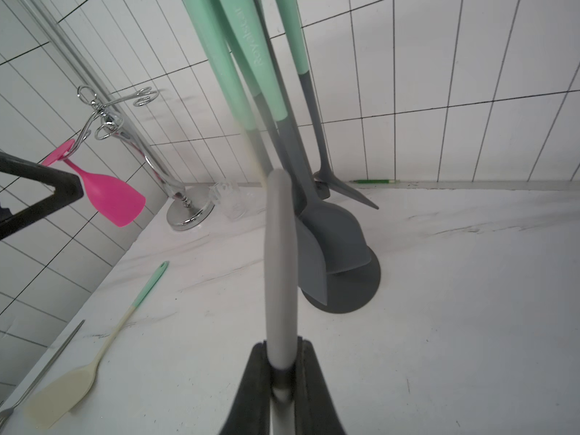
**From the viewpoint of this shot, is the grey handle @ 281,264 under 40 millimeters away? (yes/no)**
No

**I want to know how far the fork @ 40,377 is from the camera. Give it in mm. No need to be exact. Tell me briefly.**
Close to 486 millimeters.

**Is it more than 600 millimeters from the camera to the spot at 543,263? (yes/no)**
No

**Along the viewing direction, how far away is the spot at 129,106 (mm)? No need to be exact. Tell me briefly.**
Looks like 685 millimeters.

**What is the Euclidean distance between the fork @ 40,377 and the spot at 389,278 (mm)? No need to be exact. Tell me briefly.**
Approximately 720 millimeters.

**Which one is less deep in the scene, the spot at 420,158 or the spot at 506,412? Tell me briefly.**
It's the spot at 506,412.

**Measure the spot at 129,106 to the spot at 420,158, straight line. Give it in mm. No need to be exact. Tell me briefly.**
roughly 771 millimeters

